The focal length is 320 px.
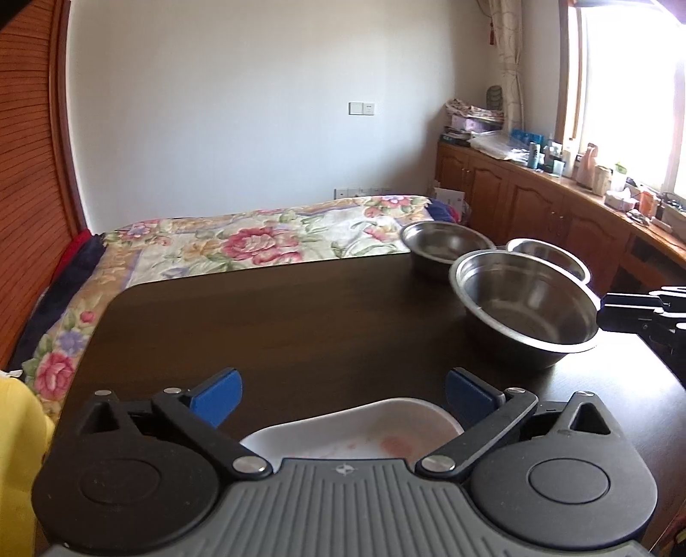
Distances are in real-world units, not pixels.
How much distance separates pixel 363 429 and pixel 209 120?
2016 millimetres

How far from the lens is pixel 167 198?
1785mm

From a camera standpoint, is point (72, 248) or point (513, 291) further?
point (72, 248)

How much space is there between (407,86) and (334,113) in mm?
550

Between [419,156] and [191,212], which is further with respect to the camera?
[419,156]

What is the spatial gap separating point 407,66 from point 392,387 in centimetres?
221.8

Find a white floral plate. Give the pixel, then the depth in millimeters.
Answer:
(365, 433), 205 millimeters

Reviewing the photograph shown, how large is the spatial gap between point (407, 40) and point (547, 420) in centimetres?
235.6

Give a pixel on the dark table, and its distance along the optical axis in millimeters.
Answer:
(279, 321), 330 millimeters

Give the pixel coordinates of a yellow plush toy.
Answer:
(17, 450)

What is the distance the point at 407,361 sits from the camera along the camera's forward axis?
0.948 feet

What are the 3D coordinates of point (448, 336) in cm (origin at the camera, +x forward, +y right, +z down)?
(31.6, 10.5, 3.9)

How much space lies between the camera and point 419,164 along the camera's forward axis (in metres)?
2.15

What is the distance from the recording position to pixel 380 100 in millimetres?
1820

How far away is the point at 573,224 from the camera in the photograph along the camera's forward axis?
1164mm

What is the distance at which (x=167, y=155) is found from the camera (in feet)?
5.38

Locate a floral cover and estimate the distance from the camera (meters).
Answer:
(257,244), 1.067 meters

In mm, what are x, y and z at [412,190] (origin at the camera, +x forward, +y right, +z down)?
(2246, 488, -805)

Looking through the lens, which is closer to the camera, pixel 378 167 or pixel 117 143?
pixel 117 143

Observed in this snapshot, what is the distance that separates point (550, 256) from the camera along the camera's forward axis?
42.7 cm

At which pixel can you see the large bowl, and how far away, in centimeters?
[528, 309], 34.4 centimeters

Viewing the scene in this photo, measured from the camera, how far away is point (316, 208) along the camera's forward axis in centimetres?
133.0
